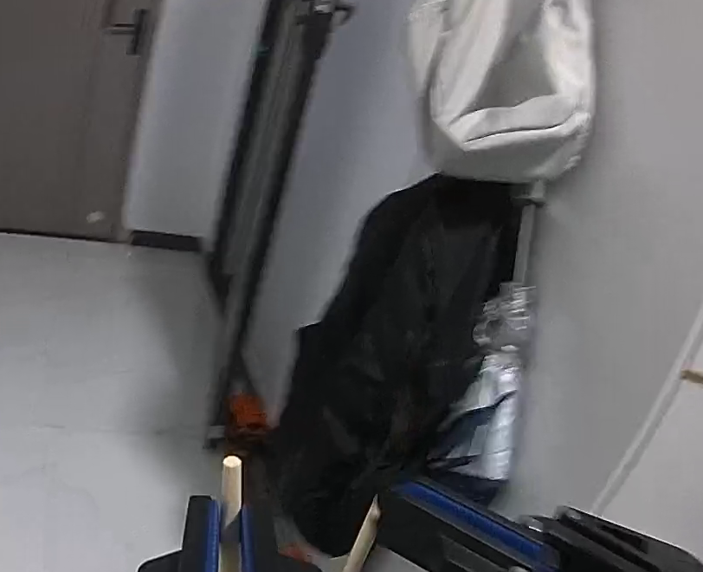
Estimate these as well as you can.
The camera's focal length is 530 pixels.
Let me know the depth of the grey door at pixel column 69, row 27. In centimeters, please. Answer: 188.8 centimeters
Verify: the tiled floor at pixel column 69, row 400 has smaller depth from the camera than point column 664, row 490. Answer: No
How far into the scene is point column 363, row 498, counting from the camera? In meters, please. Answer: 0.529 meters
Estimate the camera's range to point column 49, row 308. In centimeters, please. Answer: 154.2 centimeters
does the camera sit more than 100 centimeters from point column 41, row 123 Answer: Yes
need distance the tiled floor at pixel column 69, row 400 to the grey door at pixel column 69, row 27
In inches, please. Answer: 66.5 inches
